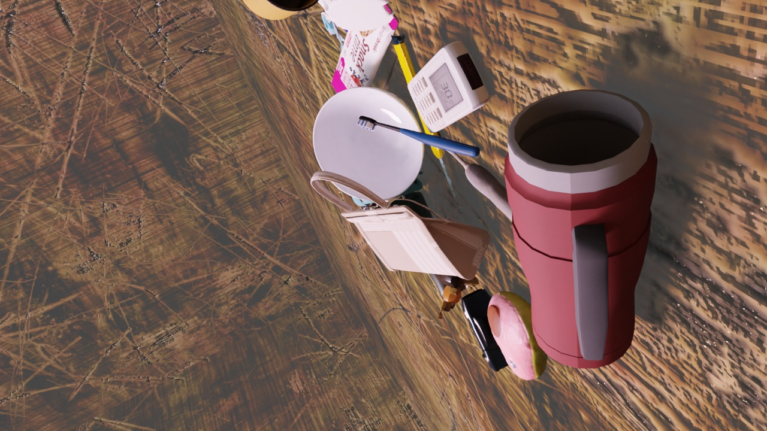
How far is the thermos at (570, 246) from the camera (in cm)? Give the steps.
Edge pixels: (579, 90), (579, 367)
Actual size across the line of sight ≈ 18.4 cm
Apparent size = 367 − 90 = 277 px
Focal length ≈ 550 px
Distance = focal length × actual size / apparent size = 550 × 18.4 / 277 = 36.5 cm
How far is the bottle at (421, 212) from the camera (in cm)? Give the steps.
Edge pixels: (394, 200), (441, 296)
Actual size across the line of sight ≈ 16.0 cm
Apparent size = √((441 − 394)² + (296 − 200)²) = 107 px
Distance = focal length × actual size / apparent size = 550 × 16.0 / 107 = 82.2 cm
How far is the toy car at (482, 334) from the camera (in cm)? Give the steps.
Edge pixels: (476, 289), (495, 371)
Actual size across the line of sight ≈ 11.3 cm
Apparent size = √((495 − 476)² + (371 − 289)²) = 84 px
Distance = focal length × actual size / apparent size = 550 × 11.3 / 84 = 74.0 cm
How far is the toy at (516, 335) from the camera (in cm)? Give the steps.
Edge pixels: (501, 291), (530, 380)
Actual size across the line of sight ≈ 10.6 cm
Apparent size = √((530 − 501)² + (380 − 291)²) = 94 px
Distance = focal length × actual size / apparent size = 550 × 10.6 / 94 = 62.0 cm
